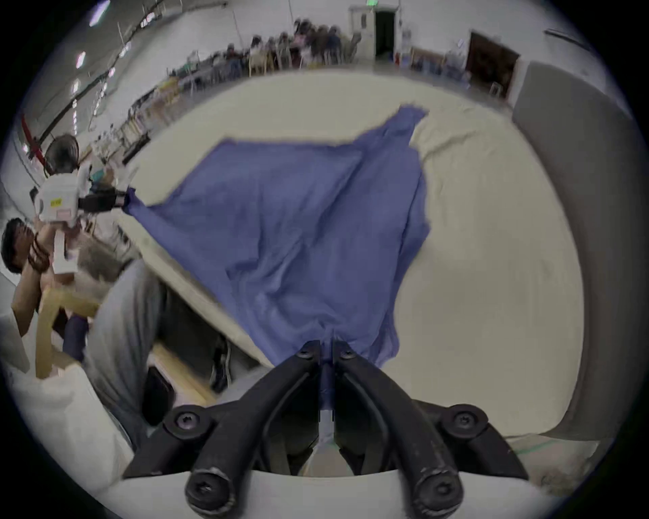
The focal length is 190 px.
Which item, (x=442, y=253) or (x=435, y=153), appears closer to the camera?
(x=442, y=253)

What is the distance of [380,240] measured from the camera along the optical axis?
27.5cm

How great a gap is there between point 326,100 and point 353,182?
0.514m

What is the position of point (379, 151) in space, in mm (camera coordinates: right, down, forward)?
(123, -240, 373)

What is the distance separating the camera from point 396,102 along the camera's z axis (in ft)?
1.753

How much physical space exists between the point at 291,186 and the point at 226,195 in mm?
144

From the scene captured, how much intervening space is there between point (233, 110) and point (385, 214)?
34.04 inches

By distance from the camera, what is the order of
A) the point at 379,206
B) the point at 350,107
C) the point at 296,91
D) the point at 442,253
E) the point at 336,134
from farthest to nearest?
the point at 296,91 > the point at 350,107 > the point at 336,134 > the point at 379,206 > the point at 442,253

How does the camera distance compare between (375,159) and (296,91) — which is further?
(296,91)

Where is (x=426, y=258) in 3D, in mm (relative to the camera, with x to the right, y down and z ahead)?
(149, -2, 257)

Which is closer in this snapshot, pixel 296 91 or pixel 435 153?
pixel 435 153

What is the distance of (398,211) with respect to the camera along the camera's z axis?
292 mm

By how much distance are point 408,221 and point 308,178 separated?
195 millimetres

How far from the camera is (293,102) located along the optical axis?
575 millimetres

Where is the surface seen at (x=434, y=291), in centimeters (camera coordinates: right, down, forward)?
(15.2, 4.3, 23.4)

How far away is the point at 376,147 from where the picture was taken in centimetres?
38.0

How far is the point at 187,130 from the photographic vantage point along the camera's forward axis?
643mm

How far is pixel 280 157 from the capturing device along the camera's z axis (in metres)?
0.384

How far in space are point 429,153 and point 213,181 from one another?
0.516 metres

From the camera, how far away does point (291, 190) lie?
1.086 ft

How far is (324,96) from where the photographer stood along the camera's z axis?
58.8 centimetres

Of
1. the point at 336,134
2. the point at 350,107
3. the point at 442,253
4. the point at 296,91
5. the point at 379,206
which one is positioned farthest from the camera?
the point at 296,91

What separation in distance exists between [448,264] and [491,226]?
0.492 feet
